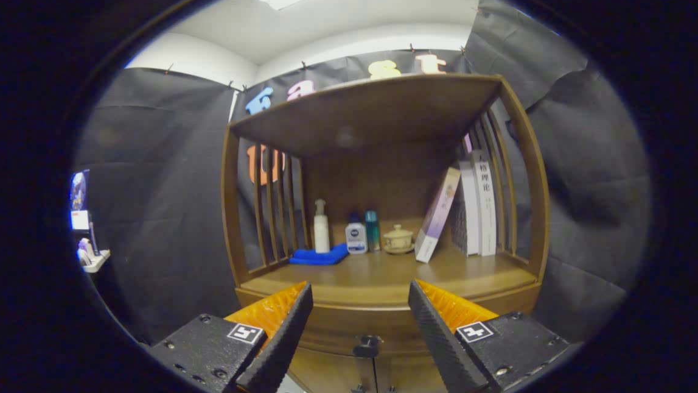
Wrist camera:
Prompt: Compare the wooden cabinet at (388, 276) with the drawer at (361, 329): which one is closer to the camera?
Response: The drawer.

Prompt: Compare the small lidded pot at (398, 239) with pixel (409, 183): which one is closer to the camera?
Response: The small lidded pot at (398, 239).

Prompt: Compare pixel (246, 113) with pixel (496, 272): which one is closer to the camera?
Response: Pixel (496, 272).

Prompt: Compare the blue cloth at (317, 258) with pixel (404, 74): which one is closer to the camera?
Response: The blue cloth at (317, 258).

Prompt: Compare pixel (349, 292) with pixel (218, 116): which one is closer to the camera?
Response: Pixel (349, 292).

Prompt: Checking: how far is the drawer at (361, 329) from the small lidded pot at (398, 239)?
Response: Roughly 29.8 centimeters in a straight line.

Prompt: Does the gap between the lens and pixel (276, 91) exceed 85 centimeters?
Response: Yes

